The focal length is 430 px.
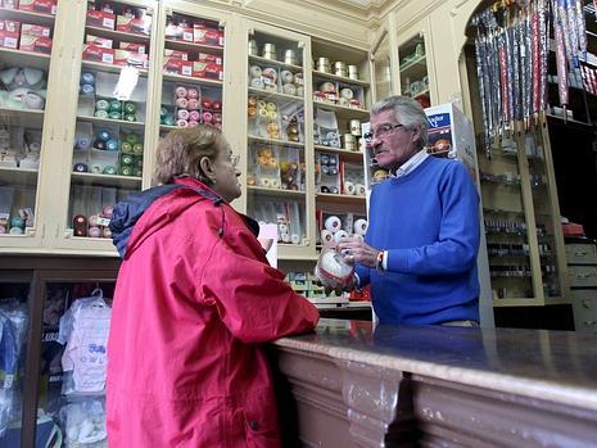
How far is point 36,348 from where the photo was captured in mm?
1939

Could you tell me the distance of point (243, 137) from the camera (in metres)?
2.71

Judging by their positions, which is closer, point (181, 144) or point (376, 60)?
point (181, 144)

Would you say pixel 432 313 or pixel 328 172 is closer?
pixel 432 313

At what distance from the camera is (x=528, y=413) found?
1.22 feet

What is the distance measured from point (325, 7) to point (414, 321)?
8.82 feet

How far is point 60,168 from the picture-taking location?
7.18 ft

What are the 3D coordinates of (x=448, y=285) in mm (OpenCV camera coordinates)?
(416, 172, 1250)

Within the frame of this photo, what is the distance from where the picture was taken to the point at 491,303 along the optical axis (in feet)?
7.16

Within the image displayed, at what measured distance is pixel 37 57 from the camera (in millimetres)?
2312

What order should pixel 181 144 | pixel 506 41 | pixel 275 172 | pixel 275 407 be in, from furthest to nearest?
pixel 275 172 > pixel 506 41 > pixel 181 144 > pixel 275 407

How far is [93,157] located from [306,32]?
5.64 feet

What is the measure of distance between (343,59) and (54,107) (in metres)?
2.16

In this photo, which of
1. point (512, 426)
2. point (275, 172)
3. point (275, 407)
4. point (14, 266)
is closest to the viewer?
point (512, 426)

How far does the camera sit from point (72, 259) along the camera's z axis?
6.87ft

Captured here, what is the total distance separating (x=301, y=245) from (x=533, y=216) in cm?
141

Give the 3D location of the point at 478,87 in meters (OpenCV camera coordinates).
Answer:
(1.09, -0.83, 2.75)

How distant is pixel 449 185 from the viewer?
127 cm

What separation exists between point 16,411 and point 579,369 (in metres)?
2.33

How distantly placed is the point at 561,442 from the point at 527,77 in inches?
94.9

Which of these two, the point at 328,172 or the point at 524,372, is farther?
the point at 328,172

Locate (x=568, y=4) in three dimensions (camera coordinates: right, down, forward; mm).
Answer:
(1260, -1032, 2150)

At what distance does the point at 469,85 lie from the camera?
106 inches
